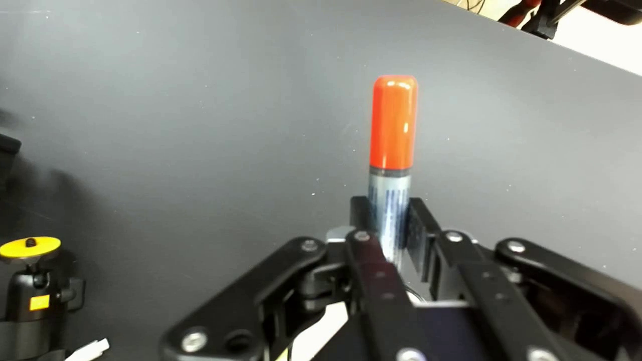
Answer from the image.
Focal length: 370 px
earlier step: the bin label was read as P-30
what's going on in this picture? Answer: a black gripper is over a dark grey surface with an orange-capped marker between its fingers, and there's a small yellow-topped mount off to the left.
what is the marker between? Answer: it's between the black fingers of the gripper.
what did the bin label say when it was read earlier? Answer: it said P-30
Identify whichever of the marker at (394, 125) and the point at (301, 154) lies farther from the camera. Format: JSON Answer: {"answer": "point at (301, 154)"}
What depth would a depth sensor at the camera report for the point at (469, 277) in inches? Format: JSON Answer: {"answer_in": 3.9}
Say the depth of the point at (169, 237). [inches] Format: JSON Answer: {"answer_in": 11.7}
